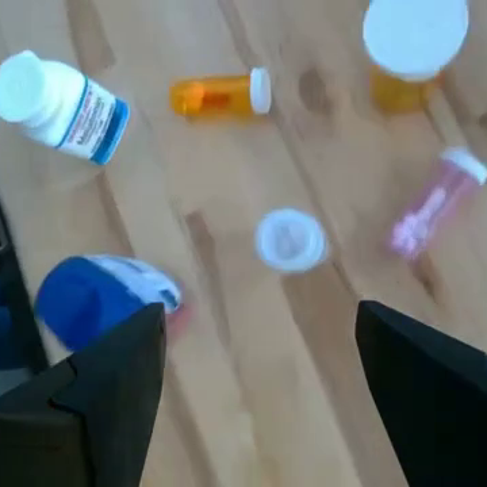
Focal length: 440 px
Input: If a gripper meant to grasp the rightmost of the small white-capped bottle at column 291, row 242 or the white ribbed cap at column 414, row 29 in the image slipped onto the other one, which did it end up grasping?
Output: the small white-capped bottle
Input: Which side of the orange bottle at column 215, row 95 needs a block so the small white-capped bottle at column 291, row 242 can't slide sideways into it, right or left, from the camera's view?
Output: right
Input: Would turning the camera left reduce the error in centring the small white bottle at column 69, row 114?
Output: yes
Input: To drag the orange bottle at column 215, row 95 away from the white ribbed cap at column 414, row 29, should I pull it rightward in the picture?
Output: no
